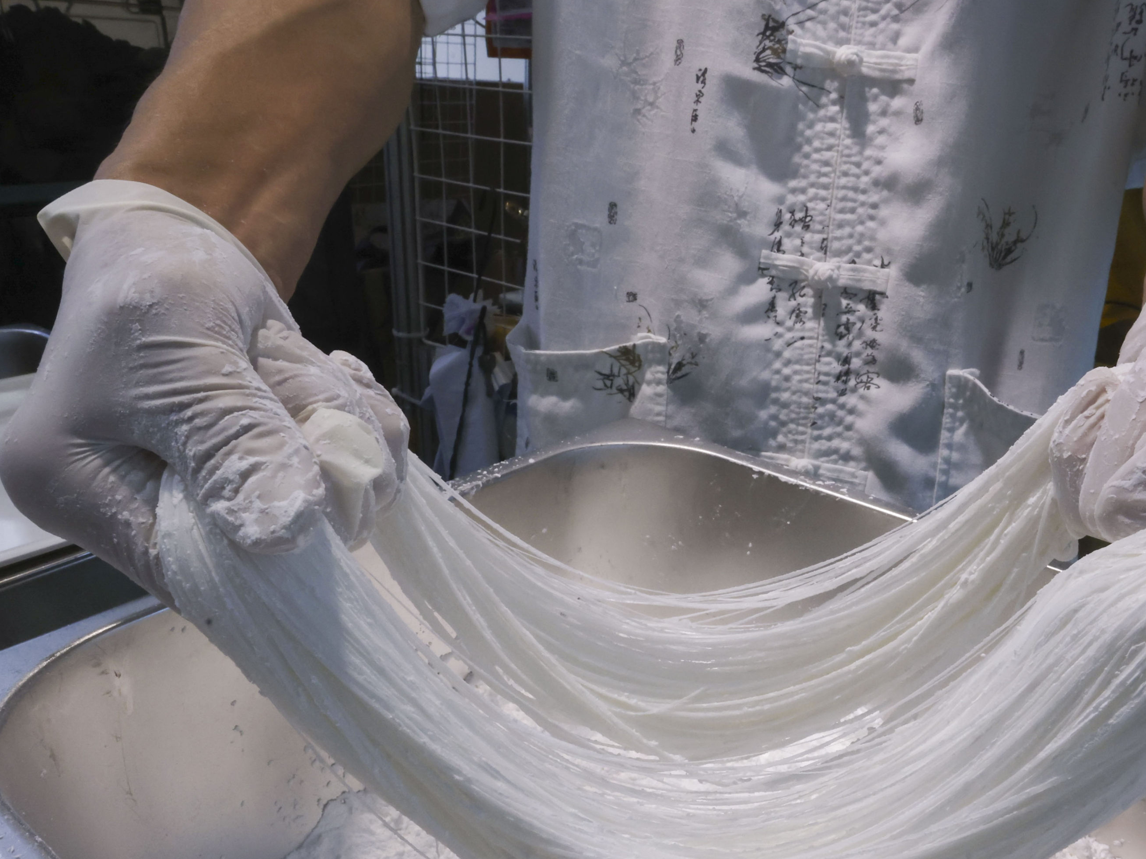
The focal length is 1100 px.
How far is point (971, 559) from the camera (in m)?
0.435
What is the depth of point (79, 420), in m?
0.326
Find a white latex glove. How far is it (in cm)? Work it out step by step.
Pixel: (188, 392)
Opposite edges: (41, 220), (364, 536)
Apparent size = sqrt((364 - 41)^2 + (536 - 220)^2) = 452 px
Real size ≈ 13.5 cm
Depth = focal length * real size / apparent size = 1100 * 13.5 / 452 = 32.9 cm
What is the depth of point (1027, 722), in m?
0.332
